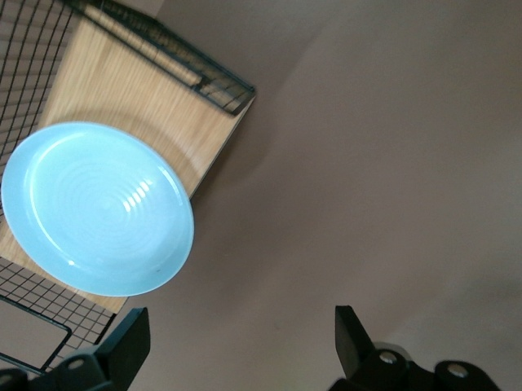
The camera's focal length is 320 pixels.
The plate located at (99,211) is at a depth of 31 centimetres.
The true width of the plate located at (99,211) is 18 centimetres.
